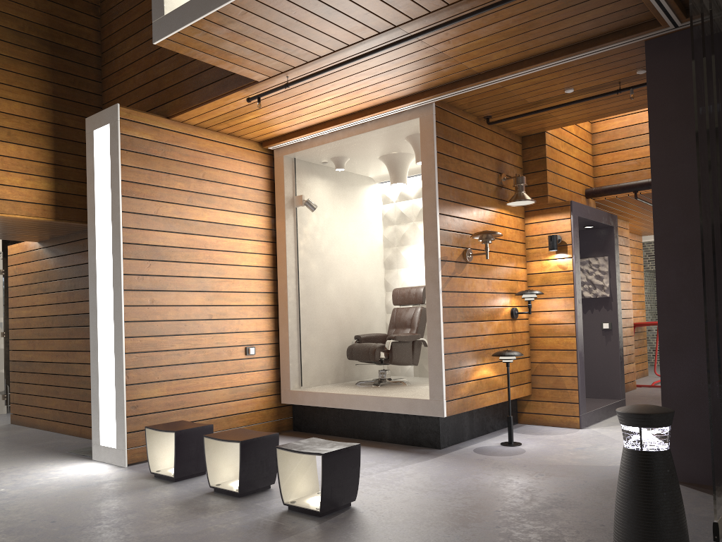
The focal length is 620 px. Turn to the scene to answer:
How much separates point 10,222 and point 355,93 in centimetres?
358

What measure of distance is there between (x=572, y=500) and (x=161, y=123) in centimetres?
458

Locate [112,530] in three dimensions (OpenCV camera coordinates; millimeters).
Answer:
(-1440, 1321, 3619)

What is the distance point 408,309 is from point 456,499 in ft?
10.6

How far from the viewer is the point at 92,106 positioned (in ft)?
21.0

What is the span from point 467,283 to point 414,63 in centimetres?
200

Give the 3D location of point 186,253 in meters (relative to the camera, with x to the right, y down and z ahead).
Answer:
(-1.62, -0.46, 5.80)

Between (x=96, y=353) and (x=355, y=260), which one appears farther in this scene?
(x=355, y=260)

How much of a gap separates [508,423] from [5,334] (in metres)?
7.98

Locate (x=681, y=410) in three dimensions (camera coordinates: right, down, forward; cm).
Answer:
(218, 74, 425)

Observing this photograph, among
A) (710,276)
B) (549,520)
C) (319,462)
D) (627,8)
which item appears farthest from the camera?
(319,462)

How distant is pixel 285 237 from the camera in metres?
6.53

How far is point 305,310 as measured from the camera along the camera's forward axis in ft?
22.0

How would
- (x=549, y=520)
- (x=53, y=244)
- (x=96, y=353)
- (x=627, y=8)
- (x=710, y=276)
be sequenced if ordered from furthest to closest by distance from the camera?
(x=53, y=244) > (x=96, y=353) > (x=627, y=8) > (x=549, y=520) > (x=710, y=276)

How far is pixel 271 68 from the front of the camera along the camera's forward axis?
15.3ft

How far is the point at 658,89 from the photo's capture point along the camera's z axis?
434cm

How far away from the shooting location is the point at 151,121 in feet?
18.3

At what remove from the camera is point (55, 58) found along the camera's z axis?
612cm

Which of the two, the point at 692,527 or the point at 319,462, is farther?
the point at 319,462

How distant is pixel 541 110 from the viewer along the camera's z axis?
18.4 ft

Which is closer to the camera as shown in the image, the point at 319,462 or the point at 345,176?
the point at 319,462

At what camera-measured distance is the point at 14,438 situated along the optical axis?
269 inches

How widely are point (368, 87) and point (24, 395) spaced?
572 cm
